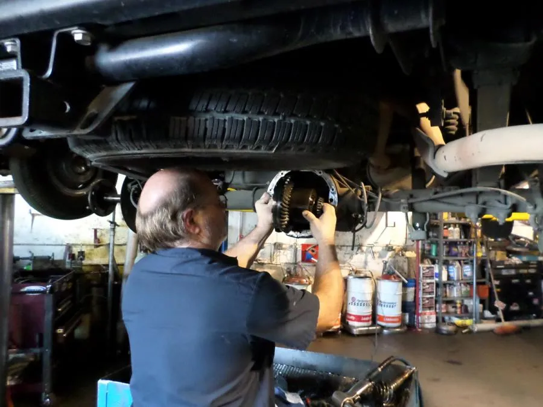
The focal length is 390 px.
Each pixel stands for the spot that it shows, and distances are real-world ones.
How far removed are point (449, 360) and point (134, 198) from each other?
3618 mm

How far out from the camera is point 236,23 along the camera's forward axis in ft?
2.01

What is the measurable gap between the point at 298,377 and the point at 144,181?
1485 mm

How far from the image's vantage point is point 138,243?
385 centimetres

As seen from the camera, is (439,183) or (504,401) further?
(504,401)

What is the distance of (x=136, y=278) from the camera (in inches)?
37.2

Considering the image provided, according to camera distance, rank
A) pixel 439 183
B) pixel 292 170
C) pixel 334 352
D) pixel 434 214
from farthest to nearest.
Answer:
pixel 434 214 → pixel 334 352 → pixel 439 183 → pixel 292 170

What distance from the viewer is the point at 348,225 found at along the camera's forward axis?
4.80 ft

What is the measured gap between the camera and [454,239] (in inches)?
205

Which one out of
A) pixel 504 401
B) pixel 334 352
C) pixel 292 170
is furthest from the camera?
pixel 334 352

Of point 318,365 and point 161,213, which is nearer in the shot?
point 161,213

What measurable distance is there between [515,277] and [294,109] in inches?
228

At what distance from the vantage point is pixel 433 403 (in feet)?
9.56

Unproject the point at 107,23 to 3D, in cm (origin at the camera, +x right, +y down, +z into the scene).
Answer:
(-25, -28, 60)

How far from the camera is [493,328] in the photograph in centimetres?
493

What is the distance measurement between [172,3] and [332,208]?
0.85m

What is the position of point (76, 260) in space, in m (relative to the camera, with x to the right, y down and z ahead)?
(-2.23, 0.65, 4.42)

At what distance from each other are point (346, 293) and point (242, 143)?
4.44 meters

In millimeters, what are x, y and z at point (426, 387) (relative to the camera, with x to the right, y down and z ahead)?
(1288, 1526, 3213)

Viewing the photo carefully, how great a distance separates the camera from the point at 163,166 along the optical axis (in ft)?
4.07

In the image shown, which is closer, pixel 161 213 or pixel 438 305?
pixel 161 213

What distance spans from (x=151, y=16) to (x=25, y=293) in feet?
10.1

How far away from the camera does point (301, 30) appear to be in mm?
606
